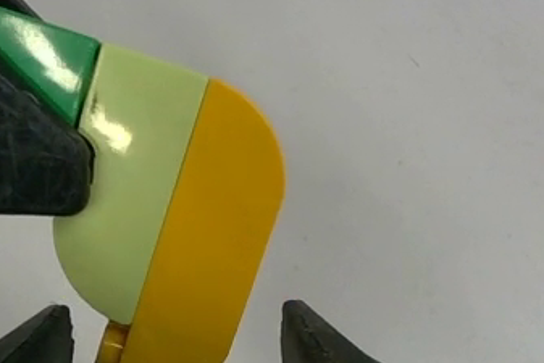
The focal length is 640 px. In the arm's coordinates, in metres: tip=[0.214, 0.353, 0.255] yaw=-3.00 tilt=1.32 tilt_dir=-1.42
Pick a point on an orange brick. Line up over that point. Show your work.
Orange brick: at (204, 247)
Going straight down, the gripper lands at: (176, 317)
Offset right in the image: about 0.008 m
Offset up in the image: about 0.001 m
Image right, in the arm's axes = (cos(yaw), sin(yaw)) = (cos(-3.00), sin(-3.00)) = (-0.990, -0.141)
Image up, in the arm's axes = (-sin(yaw), cos(yaw)) = (0.141, -0.990)
Move = offset right * image right + offset up * image up = 0.008 * (-0.990, -0.141) + 0.001 * (0.141, -0.990) = (-0.008, -0.002) m
Target = tip + move = (0.214, 0.353) + (-0.008, -0.002) = (0.206, 0.351) m
Length of the move = sqrt((-0.008)^2 + (-0.002)^2) = 0.008 m
Lined up already (within 0.02 m)? 0.008 < 0.02, so yes
